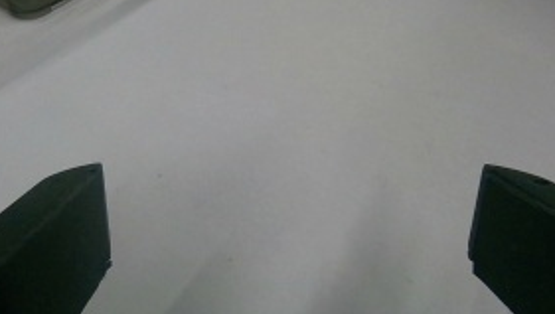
> Which has more distance from the camera: the spot at (340,208) or the spot at (210,271)?
spot at (340,208)
> Tell me how far into the scene the spot at (289,127) sits, measured from the camera. Report lengths in inches. Leave out the unit.
6.8
> How far back from the spot at (301,305) is the spot at (52,149) along the optical axis in inches? Leave out the unit.
0.8
> how much behind the spot at (62,202) is the spot at (508,129)
Report lengths in inches. Leave out the unit.
4.6
> Quick check: how far is the spot at (210,271) from the spot at (340,208) in inches? Leave out the unit.
2.0
> What's the 3D distance the spot at (62,202) to the spot at (52,149) in inches? Leave out the unit.
3.5
